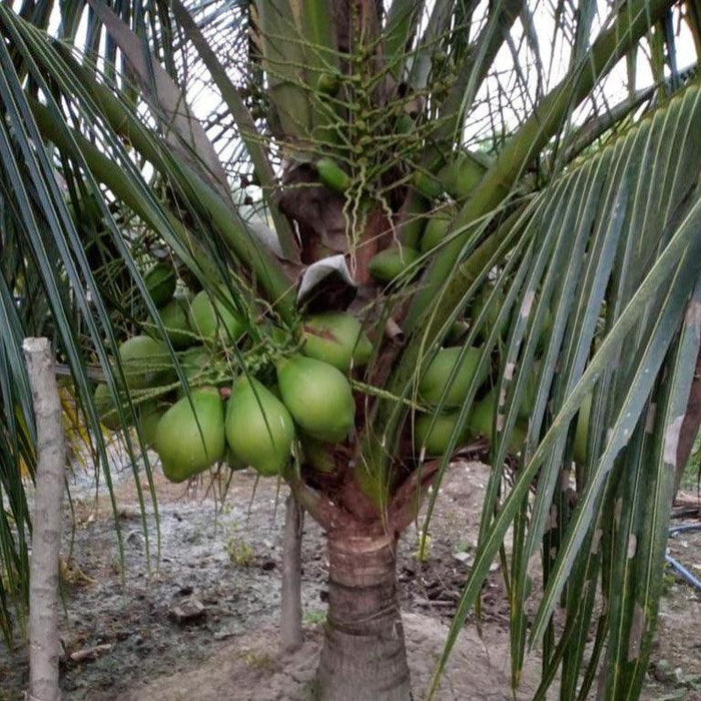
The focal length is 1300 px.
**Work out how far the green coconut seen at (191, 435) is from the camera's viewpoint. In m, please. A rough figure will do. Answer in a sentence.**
The camera is separated from the green coconut seen at (191, 435) by 2.9m.

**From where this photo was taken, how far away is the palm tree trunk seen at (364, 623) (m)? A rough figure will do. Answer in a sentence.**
In camera coordinates, the palm tree trunk seen at (364, 623) has a depth of 3.6m.

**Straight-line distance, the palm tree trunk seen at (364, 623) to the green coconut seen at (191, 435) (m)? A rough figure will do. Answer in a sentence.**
Taking depth into account, the palm tree trunk seen at (364, 623) and the green coconut seen at (191, 435) are 1.1m apart.

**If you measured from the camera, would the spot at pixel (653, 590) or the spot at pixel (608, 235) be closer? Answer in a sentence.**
Looking at the spot at pixel (653, 590) and the spot at pixel (608, 235), what sits nearer the lens is the spot at pixel (653, 590).

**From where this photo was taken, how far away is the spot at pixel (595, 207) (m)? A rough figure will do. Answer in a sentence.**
From where the picture was taken, the spot at pixel (595, 207) is about 2.5m away.

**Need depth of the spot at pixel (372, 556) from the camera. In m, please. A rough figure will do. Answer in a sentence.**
The spot at pixel (372, 556) sits 3.6m from the camera.

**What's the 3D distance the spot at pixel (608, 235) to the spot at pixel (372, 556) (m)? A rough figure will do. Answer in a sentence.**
The estimated distance from the spot at pixel (372, 556) to the spot at pixel (608, 235) is 1.5m.

